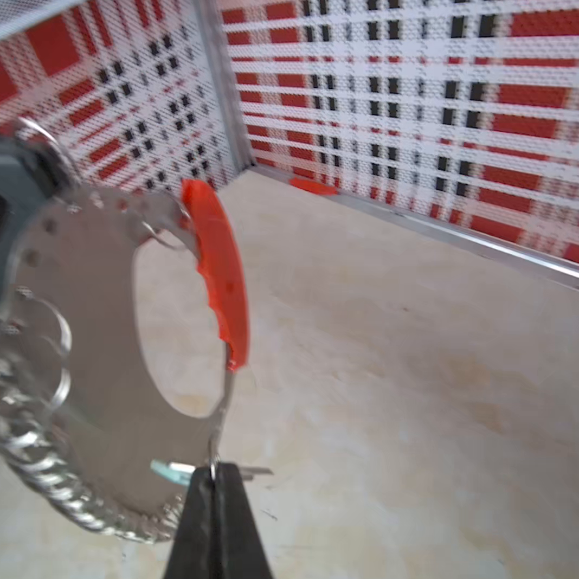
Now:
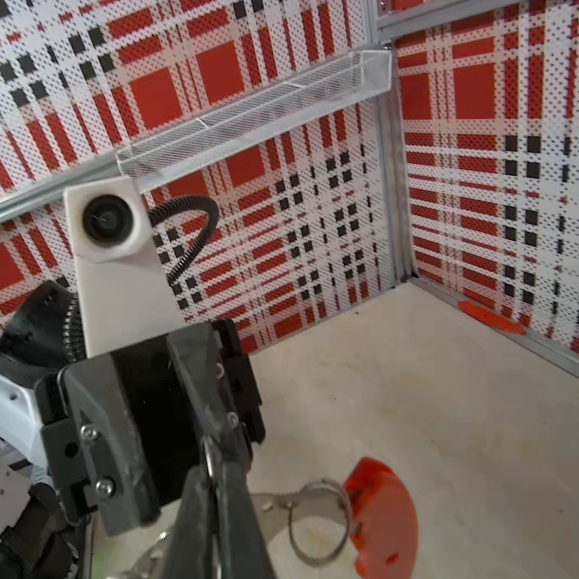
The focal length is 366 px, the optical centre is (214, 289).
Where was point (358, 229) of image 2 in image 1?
[194, 122]
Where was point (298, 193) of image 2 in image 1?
[126, 84]
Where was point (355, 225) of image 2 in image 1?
[191, 119]
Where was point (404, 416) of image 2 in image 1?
[253, 280]
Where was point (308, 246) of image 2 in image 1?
[148, 145]
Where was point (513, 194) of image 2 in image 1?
[314, 61]
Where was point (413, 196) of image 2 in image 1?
[239, 81]
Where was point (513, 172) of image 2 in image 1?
[312, 38]
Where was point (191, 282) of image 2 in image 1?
hidden
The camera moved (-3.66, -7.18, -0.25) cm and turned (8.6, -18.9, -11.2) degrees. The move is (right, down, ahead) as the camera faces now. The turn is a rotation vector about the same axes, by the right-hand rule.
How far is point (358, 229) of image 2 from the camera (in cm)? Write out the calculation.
Match in image 1: (194, 122)
Lens distortion: small, but non-square pixels can throw off triangulation
Estimated depth ≈ 78.7 cm
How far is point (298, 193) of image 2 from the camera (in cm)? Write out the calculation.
Match in image 1: (126, 84)
Lens distortion: small, but non-square pixels can throw off triangulation
Estimated depth ≈ 72.5 cm
